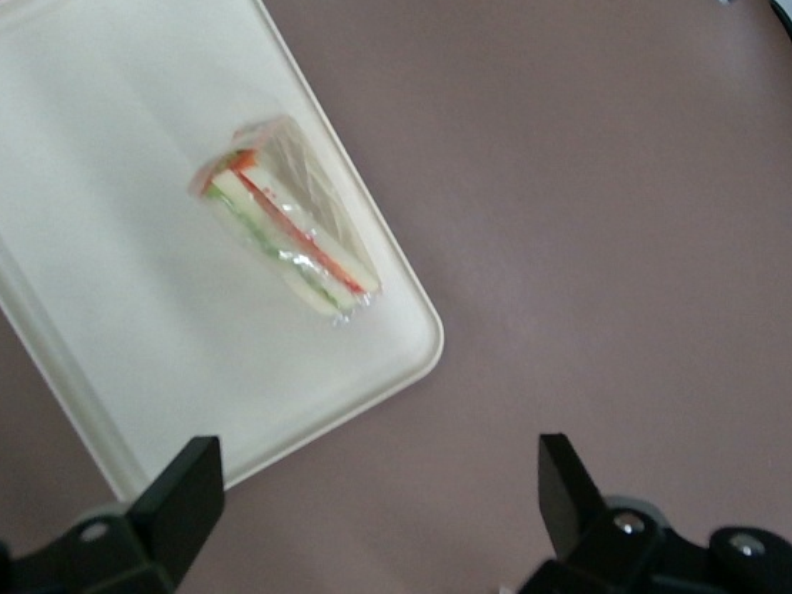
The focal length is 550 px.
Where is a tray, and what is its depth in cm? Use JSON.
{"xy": [114, 73], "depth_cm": 39.6}
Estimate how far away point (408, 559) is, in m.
0.42
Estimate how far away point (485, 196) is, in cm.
42.2
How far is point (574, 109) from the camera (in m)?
0.42
